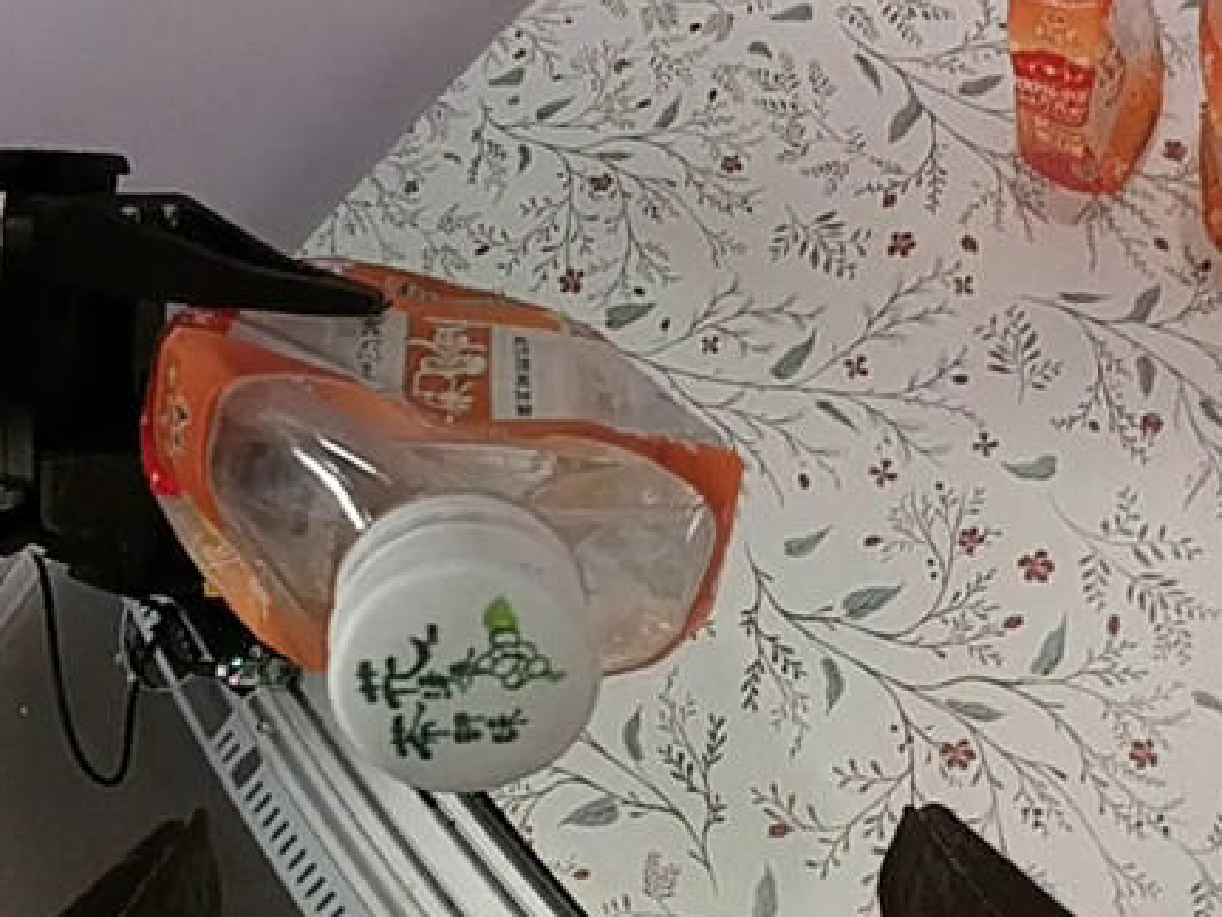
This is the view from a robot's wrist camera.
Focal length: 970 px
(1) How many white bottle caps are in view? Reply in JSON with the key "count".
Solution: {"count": 1}
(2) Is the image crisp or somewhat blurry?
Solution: Somewhat blurry
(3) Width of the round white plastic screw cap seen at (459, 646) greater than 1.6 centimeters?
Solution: yes
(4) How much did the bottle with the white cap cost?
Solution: Can't tell from the photo
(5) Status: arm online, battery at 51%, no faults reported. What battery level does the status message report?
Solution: 51%
